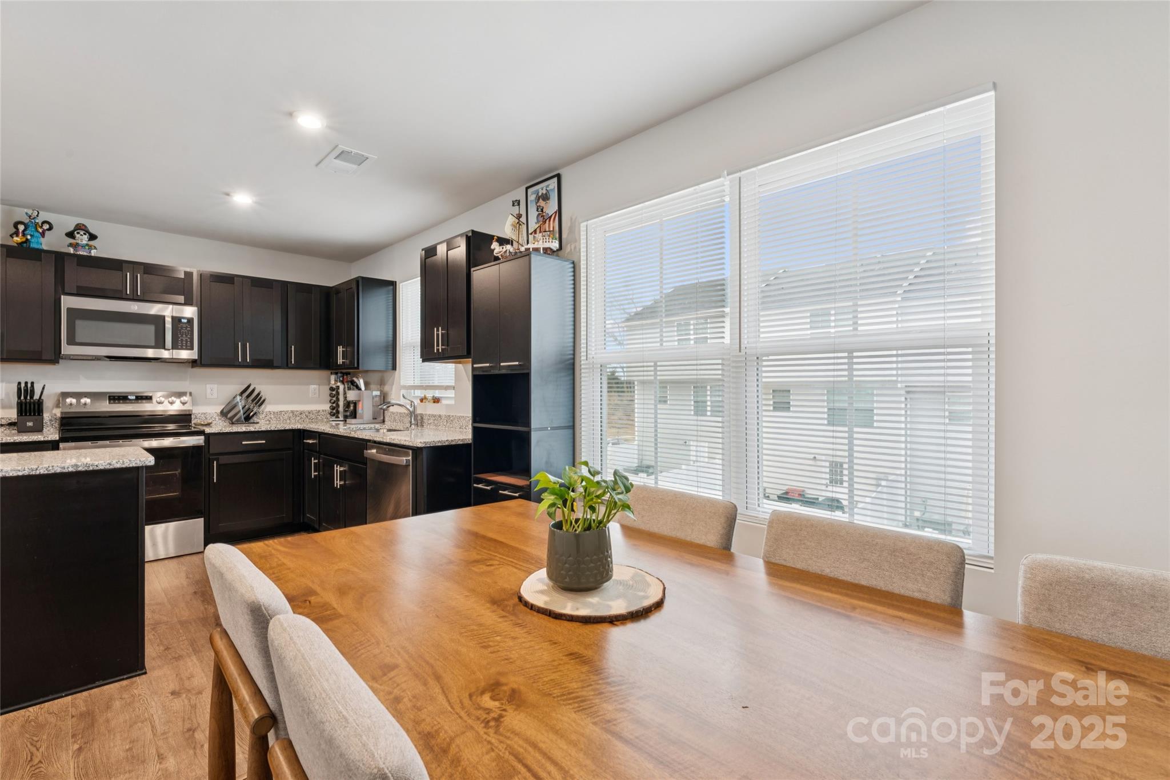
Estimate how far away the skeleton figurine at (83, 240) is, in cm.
373.4
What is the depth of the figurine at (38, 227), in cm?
358.4
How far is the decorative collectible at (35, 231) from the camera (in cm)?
358.4
